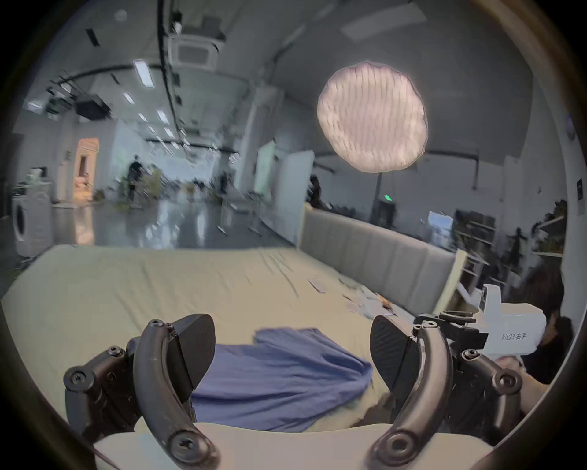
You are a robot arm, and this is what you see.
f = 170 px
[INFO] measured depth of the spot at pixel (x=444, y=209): 4701 mm
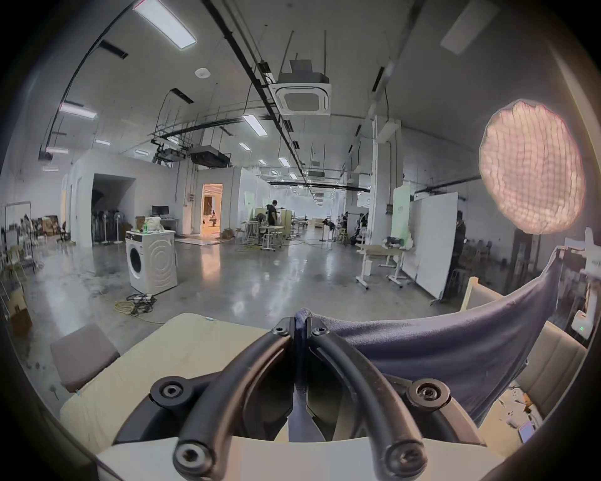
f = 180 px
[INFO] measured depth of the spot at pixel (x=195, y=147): 5375 mm
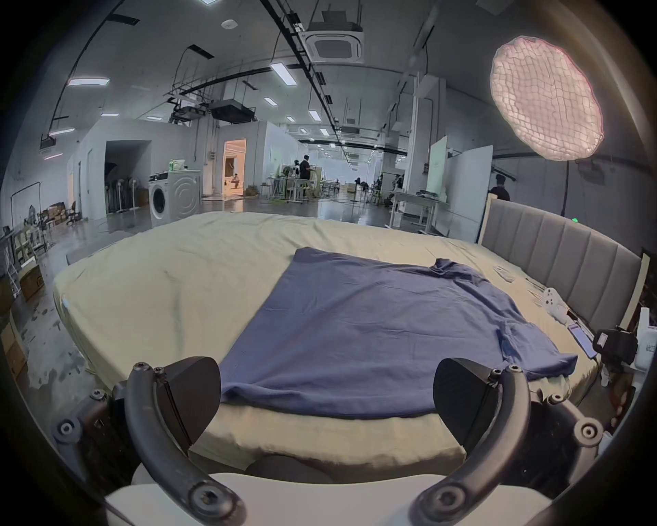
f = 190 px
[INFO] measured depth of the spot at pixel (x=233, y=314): 297 mm
